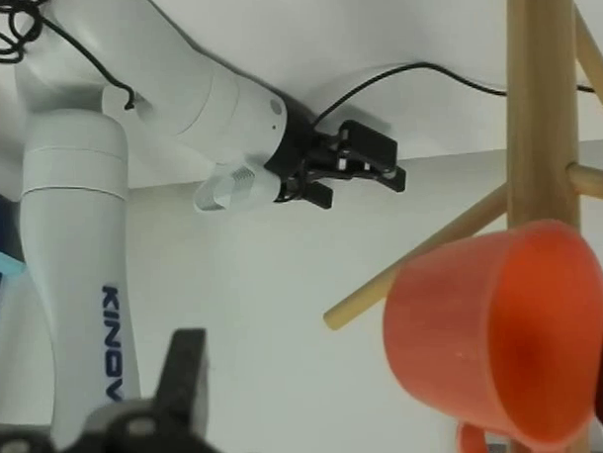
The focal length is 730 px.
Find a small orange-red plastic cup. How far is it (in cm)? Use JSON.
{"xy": [499, 305], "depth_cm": 19.4}
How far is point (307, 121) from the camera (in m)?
0.65
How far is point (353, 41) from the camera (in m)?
0.56
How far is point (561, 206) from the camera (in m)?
0.23
